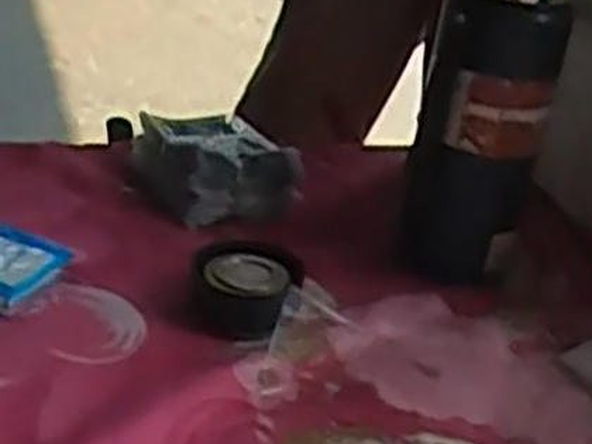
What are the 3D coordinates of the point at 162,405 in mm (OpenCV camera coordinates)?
(-68, 94, 548)

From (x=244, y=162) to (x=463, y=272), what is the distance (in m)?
0.157

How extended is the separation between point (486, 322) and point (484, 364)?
0.137 ft

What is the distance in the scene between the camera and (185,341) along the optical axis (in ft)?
1.976

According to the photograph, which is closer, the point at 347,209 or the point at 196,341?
the point at 196,341

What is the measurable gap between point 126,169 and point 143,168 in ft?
0.050

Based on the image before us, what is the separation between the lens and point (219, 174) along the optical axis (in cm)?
70.3

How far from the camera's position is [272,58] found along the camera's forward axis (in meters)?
1.162

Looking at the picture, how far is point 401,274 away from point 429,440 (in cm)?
15.5

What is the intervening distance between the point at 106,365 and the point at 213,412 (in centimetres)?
6.8

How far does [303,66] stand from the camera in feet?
3.818

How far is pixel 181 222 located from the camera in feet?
2.293

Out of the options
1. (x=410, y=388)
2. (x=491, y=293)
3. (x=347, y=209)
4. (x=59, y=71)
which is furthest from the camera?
(x=59, y=71)

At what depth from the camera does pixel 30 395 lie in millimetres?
550

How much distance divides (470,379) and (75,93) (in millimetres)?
1372

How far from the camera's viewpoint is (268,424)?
21.83 inches

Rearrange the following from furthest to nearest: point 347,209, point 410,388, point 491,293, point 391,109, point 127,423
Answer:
point 391,109 > point 347,209 > point 491,293 > point 410,388 > point 127,423

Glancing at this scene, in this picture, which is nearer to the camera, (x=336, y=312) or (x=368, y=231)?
(x=336, y=312)

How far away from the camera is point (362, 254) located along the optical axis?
0.713m

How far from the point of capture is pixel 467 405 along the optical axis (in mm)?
596

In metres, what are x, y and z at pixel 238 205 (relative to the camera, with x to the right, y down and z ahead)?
(-0.037, -0.011, 0.700)

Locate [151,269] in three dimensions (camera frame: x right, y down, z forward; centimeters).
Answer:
(-8.8, 2.9, 65.3)

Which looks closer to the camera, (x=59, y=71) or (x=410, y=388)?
(x=410, y=388)
